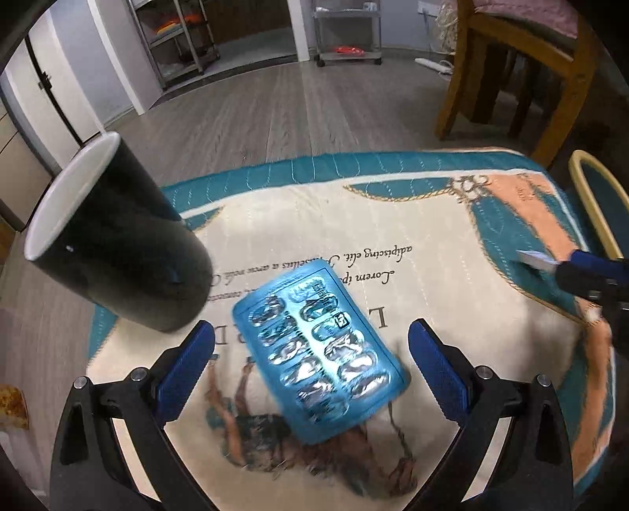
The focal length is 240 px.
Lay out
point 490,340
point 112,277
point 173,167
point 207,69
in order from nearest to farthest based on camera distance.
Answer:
point 112,277
point 490,340
point 173,167
point 207,69

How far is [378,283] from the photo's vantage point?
0.15m

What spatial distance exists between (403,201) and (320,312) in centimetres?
10.7

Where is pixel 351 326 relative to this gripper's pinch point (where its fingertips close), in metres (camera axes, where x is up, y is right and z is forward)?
(-0.005, 0.023, 0.002)

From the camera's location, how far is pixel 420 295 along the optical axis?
0.14 meters

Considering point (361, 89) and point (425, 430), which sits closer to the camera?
point (425, 430)

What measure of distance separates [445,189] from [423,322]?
12.9 cm

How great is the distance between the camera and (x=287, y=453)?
103 millimetres

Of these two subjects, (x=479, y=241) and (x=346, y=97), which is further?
(x=346, y=97)

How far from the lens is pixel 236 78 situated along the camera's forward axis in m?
1.05

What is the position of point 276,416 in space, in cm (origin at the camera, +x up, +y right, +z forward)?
(-9.1, -2.0, 11.6)

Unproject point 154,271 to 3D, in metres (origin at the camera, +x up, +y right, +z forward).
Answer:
(-0.007, -0.082, 0.107)

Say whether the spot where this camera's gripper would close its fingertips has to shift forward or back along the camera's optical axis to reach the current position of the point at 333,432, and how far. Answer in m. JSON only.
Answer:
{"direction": "back", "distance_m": 0.028}

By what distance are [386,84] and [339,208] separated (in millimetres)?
960

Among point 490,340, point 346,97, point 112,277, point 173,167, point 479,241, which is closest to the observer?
point 112,277

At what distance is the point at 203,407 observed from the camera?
0.389 feet

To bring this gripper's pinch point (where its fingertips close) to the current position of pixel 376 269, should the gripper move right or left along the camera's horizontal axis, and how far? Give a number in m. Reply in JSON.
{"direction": "right", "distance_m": 0.042}

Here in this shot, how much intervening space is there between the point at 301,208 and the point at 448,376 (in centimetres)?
14.7

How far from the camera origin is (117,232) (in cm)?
7.9

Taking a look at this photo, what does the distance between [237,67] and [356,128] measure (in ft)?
4.15

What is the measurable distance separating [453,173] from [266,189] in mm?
165

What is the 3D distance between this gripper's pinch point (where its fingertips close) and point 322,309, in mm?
11

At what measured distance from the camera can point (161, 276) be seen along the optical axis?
4.46 inches

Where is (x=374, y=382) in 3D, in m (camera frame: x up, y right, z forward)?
(-0.067, 0.034, 0.115)

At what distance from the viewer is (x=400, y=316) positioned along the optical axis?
13.7 cm

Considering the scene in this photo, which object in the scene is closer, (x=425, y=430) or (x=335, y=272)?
(x=425, y=430)

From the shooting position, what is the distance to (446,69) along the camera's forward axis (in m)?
0.84
